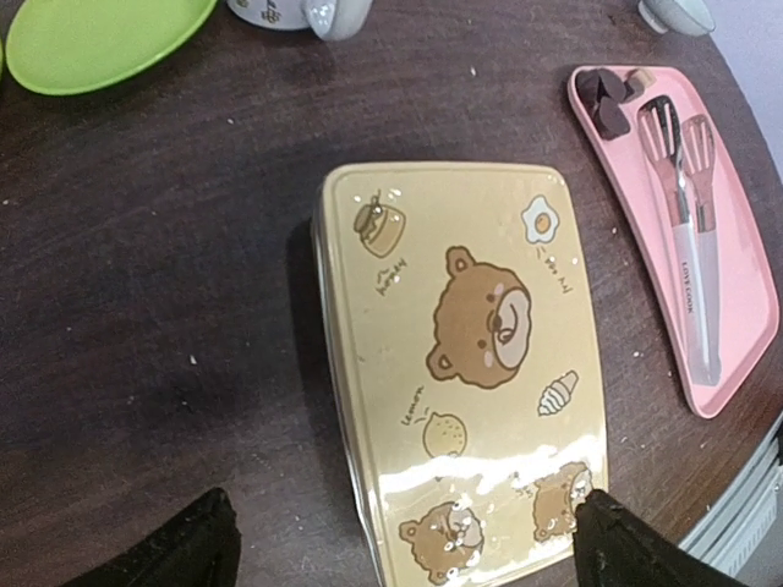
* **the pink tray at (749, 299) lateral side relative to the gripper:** Right.
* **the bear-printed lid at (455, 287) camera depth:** 16.1 centimeters.
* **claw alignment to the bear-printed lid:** Right 1.9 centimeters / up 2.7 centimeters.
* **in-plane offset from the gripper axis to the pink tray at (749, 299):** Right 35.3 centimeters / down 3.9 centimeters.
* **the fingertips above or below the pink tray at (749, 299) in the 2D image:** Below.
